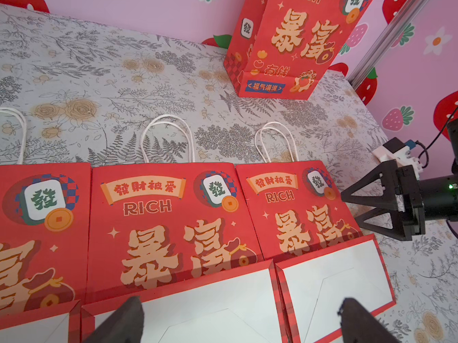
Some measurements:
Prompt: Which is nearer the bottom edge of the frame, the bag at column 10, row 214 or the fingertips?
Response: the fingertips

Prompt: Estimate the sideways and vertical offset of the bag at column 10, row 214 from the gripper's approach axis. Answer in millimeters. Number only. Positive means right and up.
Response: -260, -59

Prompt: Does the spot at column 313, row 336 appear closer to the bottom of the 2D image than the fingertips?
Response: yes

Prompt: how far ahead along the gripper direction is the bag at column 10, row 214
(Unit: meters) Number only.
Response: 0.14

